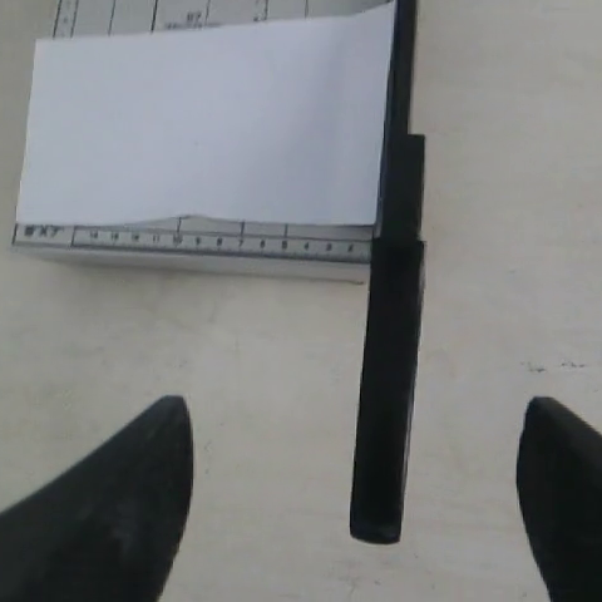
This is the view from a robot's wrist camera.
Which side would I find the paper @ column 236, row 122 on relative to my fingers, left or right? left
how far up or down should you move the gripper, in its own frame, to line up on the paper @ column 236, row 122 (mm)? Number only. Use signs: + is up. 40
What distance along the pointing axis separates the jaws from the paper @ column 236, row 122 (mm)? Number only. 195
